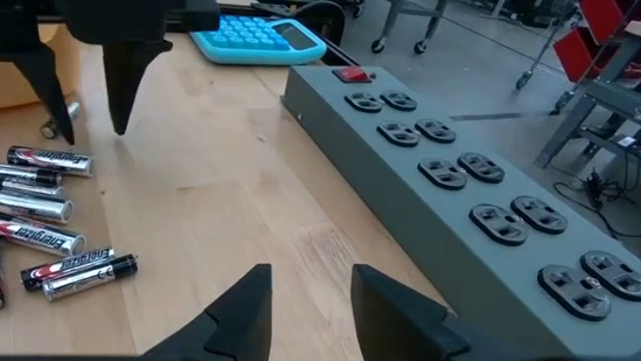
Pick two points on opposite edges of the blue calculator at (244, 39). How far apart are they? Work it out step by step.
Physical span: about 15.5 cm
Endpoints: (193, 38), (323, 42)
Span in pixels = sqrt((323 - 193)^2 + (42 - 38)^2) = 130 px
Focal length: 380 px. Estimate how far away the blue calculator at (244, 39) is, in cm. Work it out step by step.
Distance = focal length * physical span / span in pixels = 380 * 15.5 / 130 = 45.3 cm
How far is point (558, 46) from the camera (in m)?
2.91
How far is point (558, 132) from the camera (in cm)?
209.0
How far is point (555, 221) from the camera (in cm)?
23.0
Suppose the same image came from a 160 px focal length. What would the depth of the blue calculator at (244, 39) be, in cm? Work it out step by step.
Distance = focal length * physical span / span in pixels = 160 * 15.5 / 130 = 19.1 cm
